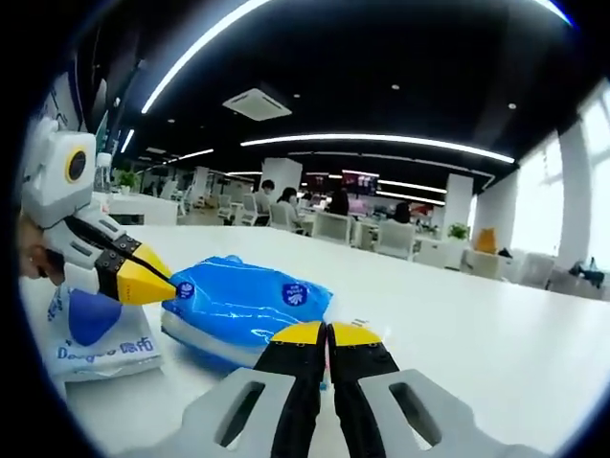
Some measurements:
- Tell which is farther away: the spot at (310, 158) or the spot at (380, 282).
- the spot at (310, 158)
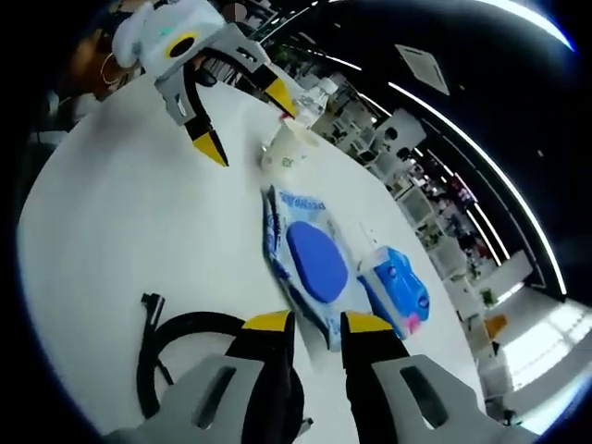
- Tell which is farther away: the spot at (220, 198) or the spot at (206, 97).
- the spot at (206, 97)
